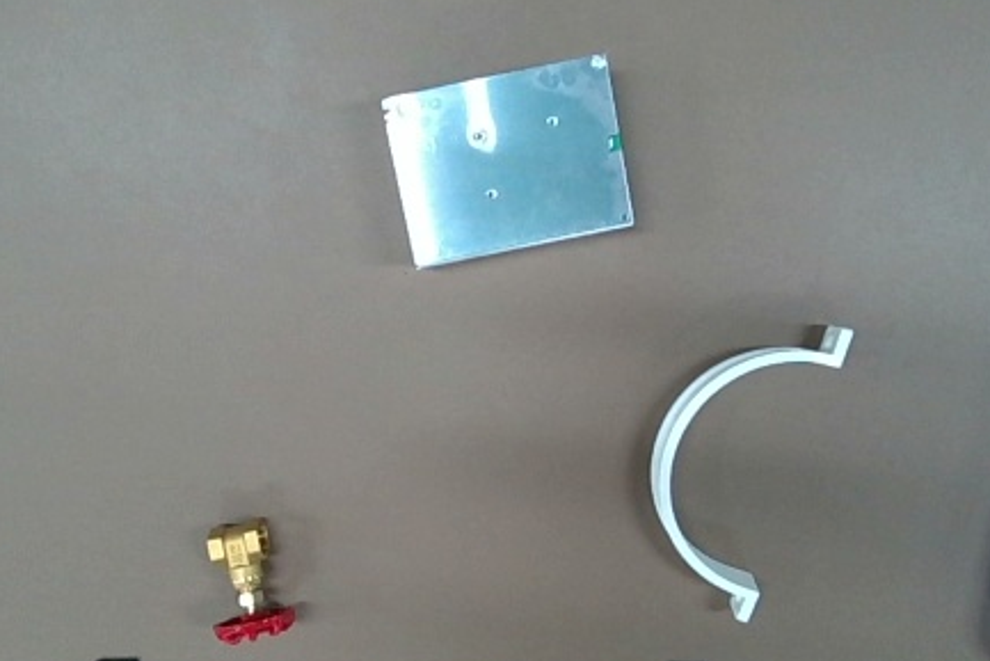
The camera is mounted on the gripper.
How wide must the gripper open to fit around the silver plate? Answer: 13 cm
Give me the direct distance from the silver plate near [511, 161] to the white curved clip near [723, 577]. Answer: 29 cm
